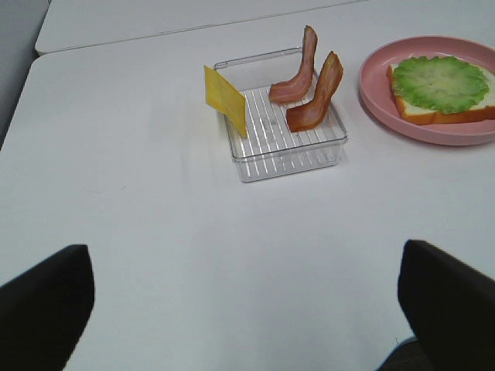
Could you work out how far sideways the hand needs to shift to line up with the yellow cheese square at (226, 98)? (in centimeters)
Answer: 2.0 centimeters left
